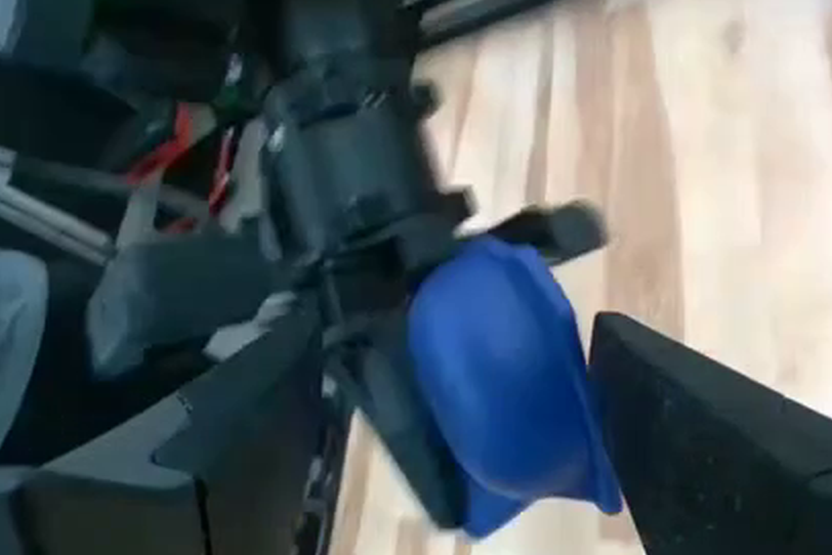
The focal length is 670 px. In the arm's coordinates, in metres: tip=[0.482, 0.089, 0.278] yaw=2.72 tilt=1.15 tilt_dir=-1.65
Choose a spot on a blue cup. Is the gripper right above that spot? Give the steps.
Blue cup: pixel (503, 377)
Going straight down, the gripper lands at: (476, 352)
Gap right in the picture ≈ 0.003 m
Gap up in the picture ≈ -0.004 m
Picture right, in the arm's axes = (cos(yaw), sin(yaw)) = (cos(2.72), sin(2.72)) = (-0.912, 0.409)
Picture up, in the arm's axes = (-sin(yaw), cos(yaw)) = (-0.409, -0.912)
Move = gap right × picture right + gap up × picture up = 0.003 × (-0.912, 0.409) + (-0.004) × (-0.409, -0.912) = (-0.001, 0.005) m
Goal = tip + move = (0.482, 0.089) + (-0.001, 0.005) = (0.481, 0.094) m
Length of the move = √((-0.001)² + 0.005²) = 0.005 m
Lined up (within 0.02 m)? 0.005 < 0.02, so yes
